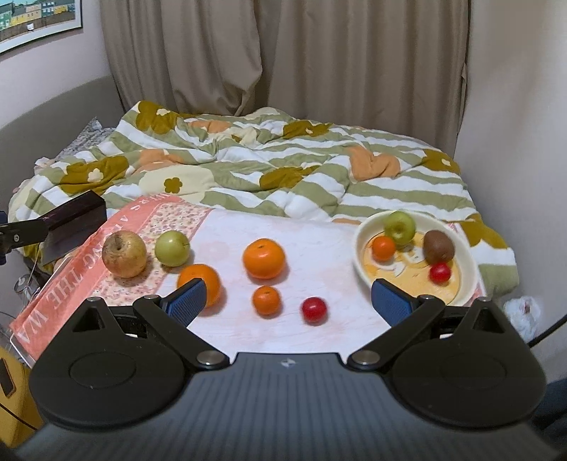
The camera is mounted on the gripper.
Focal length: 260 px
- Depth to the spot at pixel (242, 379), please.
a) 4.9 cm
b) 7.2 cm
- a
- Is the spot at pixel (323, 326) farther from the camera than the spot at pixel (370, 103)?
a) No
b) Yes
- a
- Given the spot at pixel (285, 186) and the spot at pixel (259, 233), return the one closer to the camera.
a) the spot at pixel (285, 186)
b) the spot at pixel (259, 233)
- b
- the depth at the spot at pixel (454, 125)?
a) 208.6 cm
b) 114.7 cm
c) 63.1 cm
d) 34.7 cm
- b
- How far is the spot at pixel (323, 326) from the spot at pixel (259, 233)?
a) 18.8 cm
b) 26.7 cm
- a
